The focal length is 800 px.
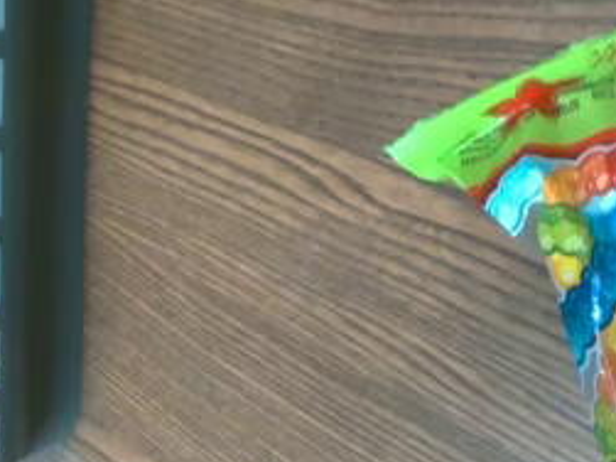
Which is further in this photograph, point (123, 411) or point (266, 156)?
point (123, 411)

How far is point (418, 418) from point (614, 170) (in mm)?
146

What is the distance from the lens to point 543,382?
8.99 inches

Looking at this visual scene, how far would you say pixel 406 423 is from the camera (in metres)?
0.27

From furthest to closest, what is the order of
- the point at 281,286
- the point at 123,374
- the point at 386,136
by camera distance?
the point at 123,374 → the point at 281,286 → the point at 386,136

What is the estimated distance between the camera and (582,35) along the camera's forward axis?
0.665 ft

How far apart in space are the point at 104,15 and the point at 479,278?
20.5 cm

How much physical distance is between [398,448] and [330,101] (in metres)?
0.12

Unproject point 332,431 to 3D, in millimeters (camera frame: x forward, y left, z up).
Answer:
(289, -10, -70)

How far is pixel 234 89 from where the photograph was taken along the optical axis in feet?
0.97

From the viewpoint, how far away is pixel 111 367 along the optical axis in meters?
0.38

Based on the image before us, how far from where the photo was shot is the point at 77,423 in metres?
0.41

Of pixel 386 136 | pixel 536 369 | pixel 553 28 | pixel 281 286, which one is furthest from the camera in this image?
pixel 281 286

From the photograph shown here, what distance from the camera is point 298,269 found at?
0.29 meters

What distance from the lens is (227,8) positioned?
294mm

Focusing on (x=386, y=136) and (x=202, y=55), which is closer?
(x=386, y=136)

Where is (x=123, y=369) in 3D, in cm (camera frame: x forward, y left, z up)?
(37.2, 8.0, -6.0)

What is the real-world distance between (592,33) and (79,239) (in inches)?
10.12

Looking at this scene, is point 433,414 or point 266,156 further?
point 266,156

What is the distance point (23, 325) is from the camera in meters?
0.36

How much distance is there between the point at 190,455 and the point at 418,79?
19.3 cm

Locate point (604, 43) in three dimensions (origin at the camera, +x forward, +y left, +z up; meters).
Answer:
(0.138, -0.054, 0.034)

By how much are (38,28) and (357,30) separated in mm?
145
